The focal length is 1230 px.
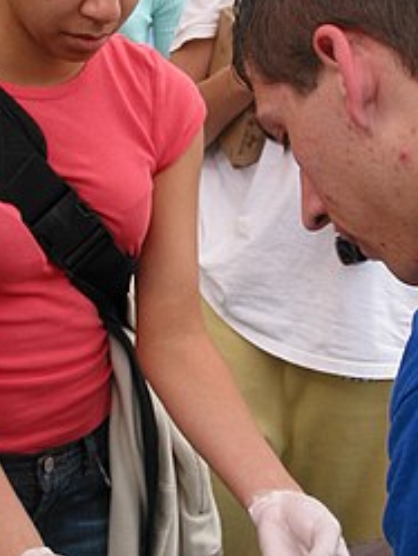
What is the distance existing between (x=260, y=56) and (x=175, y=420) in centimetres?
77

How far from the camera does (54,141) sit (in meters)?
1.75

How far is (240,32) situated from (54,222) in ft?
1.53

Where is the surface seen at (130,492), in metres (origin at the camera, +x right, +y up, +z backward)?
(-0.12, -0.32, -1.85)

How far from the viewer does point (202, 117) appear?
6.30ft

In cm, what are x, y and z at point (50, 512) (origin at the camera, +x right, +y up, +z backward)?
(-23, -35, -184)

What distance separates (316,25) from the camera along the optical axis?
1.24 metres

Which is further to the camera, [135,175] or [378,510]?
[378,510]

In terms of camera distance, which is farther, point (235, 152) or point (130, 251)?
point (235, 152)

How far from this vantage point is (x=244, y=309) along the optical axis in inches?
93.1

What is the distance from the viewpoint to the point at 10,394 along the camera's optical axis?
1756mm

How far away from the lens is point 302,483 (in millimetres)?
2370

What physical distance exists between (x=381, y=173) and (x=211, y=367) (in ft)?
2.56

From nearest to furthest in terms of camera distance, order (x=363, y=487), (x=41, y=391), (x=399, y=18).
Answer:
1. (x=399, y=18)
2. (x=41, y=391)
3. (x=363, y=487)

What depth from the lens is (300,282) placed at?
2.32m

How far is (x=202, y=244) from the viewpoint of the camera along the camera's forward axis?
249cm

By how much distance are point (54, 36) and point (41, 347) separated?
1.47ft

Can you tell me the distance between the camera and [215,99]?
7.74 ft

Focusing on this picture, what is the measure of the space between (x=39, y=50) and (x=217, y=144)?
744 mm

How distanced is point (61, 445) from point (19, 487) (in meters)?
0.09

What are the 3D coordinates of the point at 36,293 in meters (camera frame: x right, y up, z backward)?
(-0.24, -0.02, -1.75)

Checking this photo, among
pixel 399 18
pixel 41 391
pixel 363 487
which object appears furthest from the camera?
pixel 363 487

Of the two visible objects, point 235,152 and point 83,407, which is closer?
point 83,407
